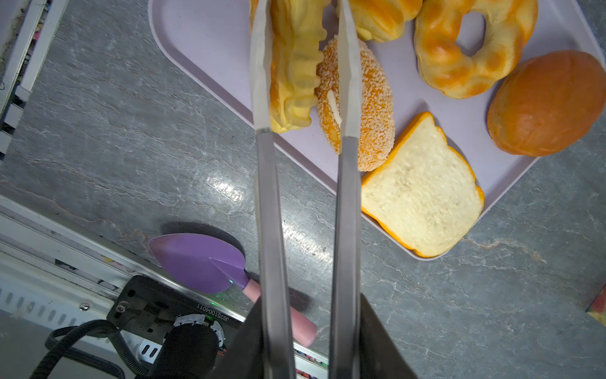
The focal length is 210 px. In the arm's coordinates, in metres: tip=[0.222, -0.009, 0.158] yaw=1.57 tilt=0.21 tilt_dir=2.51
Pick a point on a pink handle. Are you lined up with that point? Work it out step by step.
Pink handle: at (304, 328)
Going straight down, the gripper lands at: (287, 193)
Offset right in the picture ≈ 0.014 m
Offset up in the picture ≈ -0.149 m
Picture right, in the arm's axes = (cos(yaw), sin(yaw)) = (cos(1.57), sin(1.57)) = (0.001, 1.000)
Picture up, in the arm's axes = (-sin(yaw), cos(yaw)) = (-1.000, 0.001)
Move = offset right × picture right + offset up × picture up = 0.014 × (0.001, 1.000) + (-0.149) × (-1.000, 0.001) = (0.149, 0.014) m
New position = tip + move = (0.222, -0.009) + (0.149, 0.014) = (0.371, 0.005) m
Length of the move = √(0.149² + 0.014²) = 0.150 m
Lined up (within 0.02 m)? 0.150 ≥ 0.02, so no
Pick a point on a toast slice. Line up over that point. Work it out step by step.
Toast slice: at (421, 194)
Going straight down, the gripper lands at: (287, 193)
Offset right in the picture ≈ 0.143 m
Offset up in the picture ≈ 0.002 m
Picture right, in the arm's axes = (cos(yaw), sin(yaw)) = (cos(1.57), sin(1.57)) = (0.001, 1.000)
Picture up, in the arm's axes = (-sin(yaw), cos(yaw)) = (-1.000, 0.001)
Move = offset right × picture right + offset up × picture up = 0.143 × (0.001, 1.000) + 0.002 × (-1.000, 0.001) = (-0.002, 0.143) m
New position = tip + move = (0.222, -0.009) + (-0.002, 0.143) = (0.220, 0.134) m
Length of the move = √((-0.002)² + 0.143²) = 0.143 m
Already lined up (within 0.02 m)? 0.143 ≥ 0.02, so no
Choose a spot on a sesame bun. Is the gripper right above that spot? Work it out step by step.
Sesame bun: at (377, 130)
Going straight down, the gripper lands at: (287, 193)
Offset right in the picture ≈ 0.072 m
Offset up in the picture ≈ 0.066 m
Picture right, in the arm's axes = (cos(yaw), sin(yaw)) = (cos(1.57), sin(1.57)) = (0.001, 1.000)
Picture up, in the arm's axes = (-sin(yaw), cos(yaw)) = (-1.000, 0.001)
Move = offset right × picture right + offset up × picture up = 0.072 × (0.001, 1.000) + 0.066 × (-1.000, 0.001) = (-0.066, 0.072) m
New position = tip + move = (0.222, -0.009) + (-0.066, 0.072) = (0.156, 0.063) m
Length of the move = √((-0.066)² + 0.072²) = 0.098 m
Lined up (within 0.02 m)? 0.098 ≥ 0.02, so no
